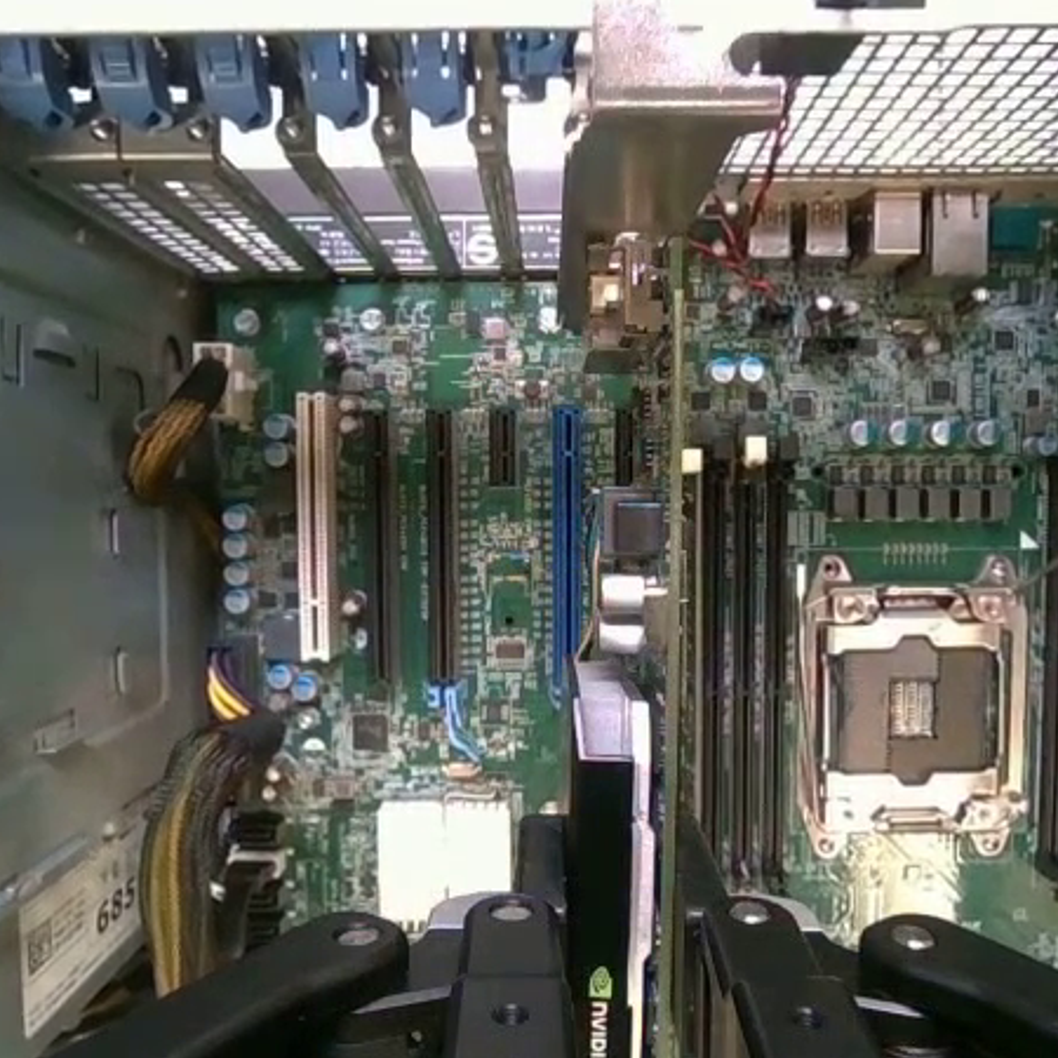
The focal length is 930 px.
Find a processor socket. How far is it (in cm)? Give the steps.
Pixel: (915, 668)
Edge pixels: (913, 586), (913, 831)
Size in pixels = 831 - 586 = 245 px
True size ≈ 8.2 cm
Depth = focal length · true size / size in pixels = 930 · 8.2 / 245 = 31.1 cm
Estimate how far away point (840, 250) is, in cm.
28.5
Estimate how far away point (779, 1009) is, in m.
0.088
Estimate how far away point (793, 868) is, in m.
0.314
